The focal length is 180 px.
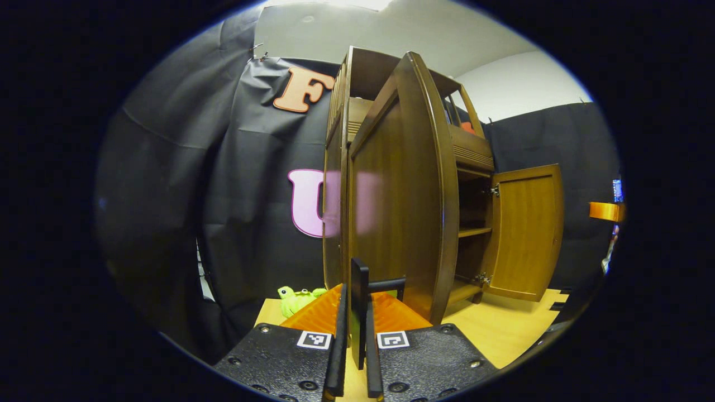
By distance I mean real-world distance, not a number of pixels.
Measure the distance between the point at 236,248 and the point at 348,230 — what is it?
0.41 meters

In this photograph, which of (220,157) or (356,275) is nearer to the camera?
(356,275)

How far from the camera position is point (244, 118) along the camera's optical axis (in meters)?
0.47

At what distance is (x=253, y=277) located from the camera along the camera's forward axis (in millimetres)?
504

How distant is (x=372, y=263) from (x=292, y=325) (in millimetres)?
165

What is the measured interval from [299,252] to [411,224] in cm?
54.1

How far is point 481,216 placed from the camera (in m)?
0.52

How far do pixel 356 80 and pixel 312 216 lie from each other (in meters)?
0.66

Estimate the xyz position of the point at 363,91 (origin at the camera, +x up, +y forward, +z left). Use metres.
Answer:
(0.580, 0.661, -0.036)

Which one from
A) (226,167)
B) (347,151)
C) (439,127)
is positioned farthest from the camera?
(226,167)

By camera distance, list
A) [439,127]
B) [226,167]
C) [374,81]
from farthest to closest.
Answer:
[374,81] → [226,167] → [439,127]

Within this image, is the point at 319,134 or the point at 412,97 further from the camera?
the point at 319,134

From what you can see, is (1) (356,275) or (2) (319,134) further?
(2) (319,134)

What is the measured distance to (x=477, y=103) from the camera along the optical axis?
3.711 ft

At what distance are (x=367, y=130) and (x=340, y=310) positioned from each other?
9.66 inches

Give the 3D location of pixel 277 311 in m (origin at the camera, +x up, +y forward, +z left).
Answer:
(-0.441, 0.491, 0.280)

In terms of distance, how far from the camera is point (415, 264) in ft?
0.37

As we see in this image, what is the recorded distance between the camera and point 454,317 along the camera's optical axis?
424 millimetres

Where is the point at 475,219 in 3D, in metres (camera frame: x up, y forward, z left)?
(-0.064, 0.550, -0.440)

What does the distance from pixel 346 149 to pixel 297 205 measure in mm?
336

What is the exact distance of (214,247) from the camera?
1.360 ft

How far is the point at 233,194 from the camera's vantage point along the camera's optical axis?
0.46 metres

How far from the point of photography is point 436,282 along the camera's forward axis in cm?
8.9
